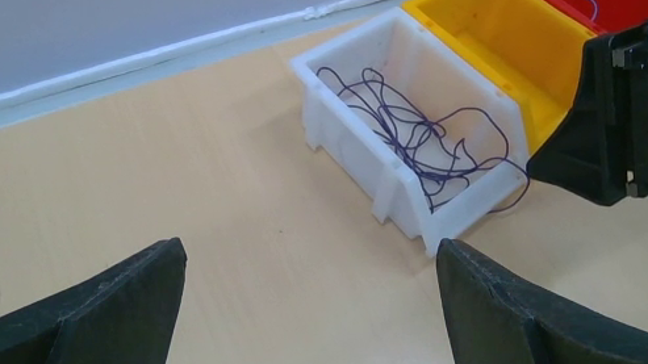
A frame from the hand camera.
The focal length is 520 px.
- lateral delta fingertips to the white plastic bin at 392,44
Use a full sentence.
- Measured left/right from the fingertips, the white plastic bin at 392,44 sits 63 mm right.
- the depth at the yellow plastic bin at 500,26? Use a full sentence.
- The yellow plastic bin at 500,26 sits 510 mm from the camera.
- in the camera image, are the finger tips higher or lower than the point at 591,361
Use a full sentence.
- In the camera image, the finger tips appear higher than the point at 591,361.
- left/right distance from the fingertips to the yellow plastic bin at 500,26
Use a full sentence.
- I need to move sideways to line up with the yellow plastic bin at 500,26, and the move is 177 mm right.
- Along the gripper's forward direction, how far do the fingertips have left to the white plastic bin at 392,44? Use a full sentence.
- The forward distance from the fingertips along the approach axis to the white plastic bin at 392,44 is 311 mm.
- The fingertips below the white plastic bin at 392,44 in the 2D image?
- Yes.
